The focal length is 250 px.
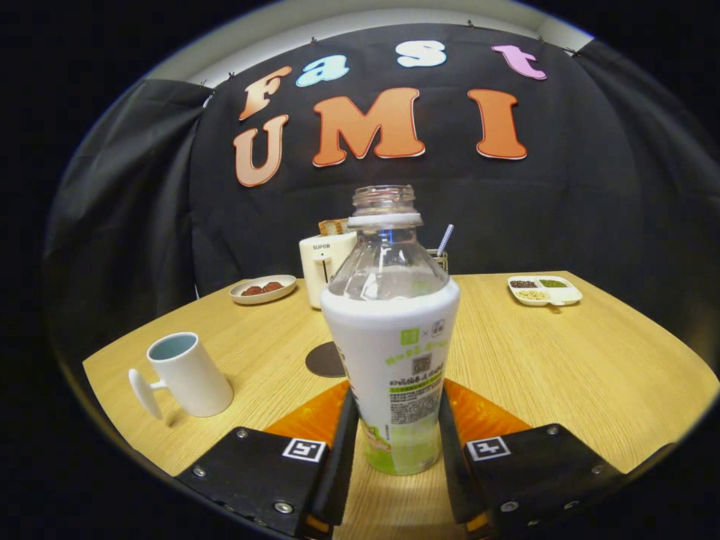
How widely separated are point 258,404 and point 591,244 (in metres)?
0.91

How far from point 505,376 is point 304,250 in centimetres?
43.1

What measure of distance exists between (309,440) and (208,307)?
0.67 meters

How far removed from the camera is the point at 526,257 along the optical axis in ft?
1.95

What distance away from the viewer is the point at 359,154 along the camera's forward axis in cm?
66.4

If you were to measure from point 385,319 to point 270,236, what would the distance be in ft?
2.91

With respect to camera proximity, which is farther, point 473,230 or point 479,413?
point 473,230

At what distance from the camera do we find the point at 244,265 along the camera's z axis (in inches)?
38.38

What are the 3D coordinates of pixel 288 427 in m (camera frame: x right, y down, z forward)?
(-0.037, 0.081, 0.088)

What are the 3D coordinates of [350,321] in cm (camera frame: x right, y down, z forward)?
(-0.4, 2.0, 8.5)

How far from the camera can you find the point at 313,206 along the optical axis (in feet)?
2.53

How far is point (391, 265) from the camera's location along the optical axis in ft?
0.29

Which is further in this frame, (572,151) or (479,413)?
(572,151)

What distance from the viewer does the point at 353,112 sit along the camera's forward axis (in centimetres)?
63.0

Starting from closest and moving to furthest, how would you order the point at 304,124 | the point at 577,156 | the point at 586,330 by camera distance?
the point at 586,330, the point at 577,156, the point at 304,124

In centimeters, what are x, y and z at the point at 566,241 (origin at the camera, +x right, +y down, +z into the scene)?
(59.9, -10.8, 53.2)

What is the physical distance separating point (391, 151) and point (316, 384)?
2.205 feet

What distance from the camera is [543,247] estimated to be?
0.57 meters

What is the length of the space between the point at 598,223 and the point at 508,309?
522 mm

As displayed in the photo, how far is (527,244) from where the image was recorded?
1.908 feet

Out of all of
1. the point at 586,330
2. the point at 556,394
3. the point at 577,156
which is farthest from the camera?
the point at 577,156

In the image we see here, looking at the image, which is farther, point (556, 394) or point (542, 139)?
point (542, 139)

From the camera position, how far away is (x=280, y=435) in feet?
0.24
